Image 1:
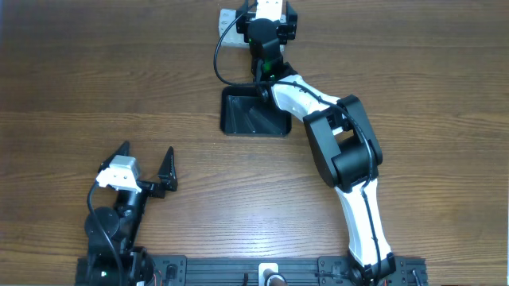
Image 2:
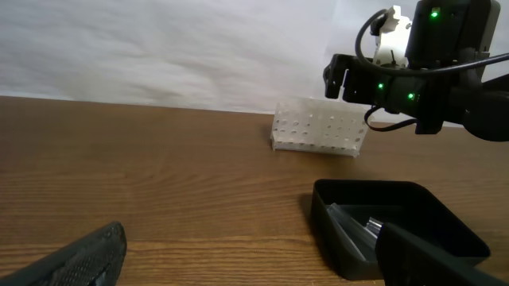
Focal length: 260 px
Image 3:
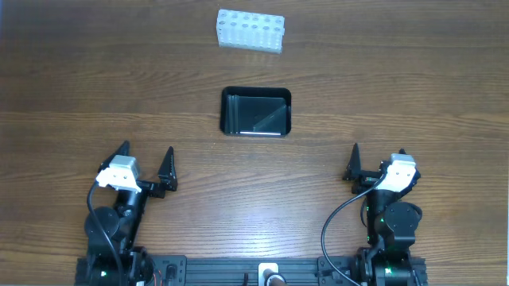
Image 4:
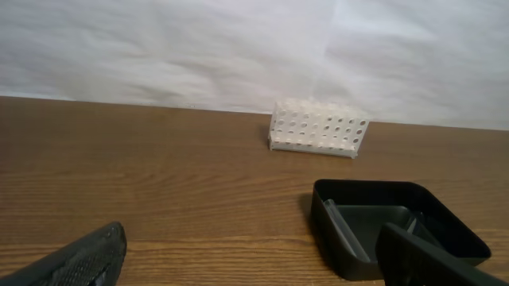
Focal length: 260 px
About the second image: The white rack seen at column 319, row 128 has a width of 104 mm.
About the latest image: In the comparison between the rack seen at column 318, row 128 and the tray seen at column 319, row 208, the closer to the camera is the tray.
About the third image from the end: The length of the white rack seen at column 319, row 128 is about 187 mm.
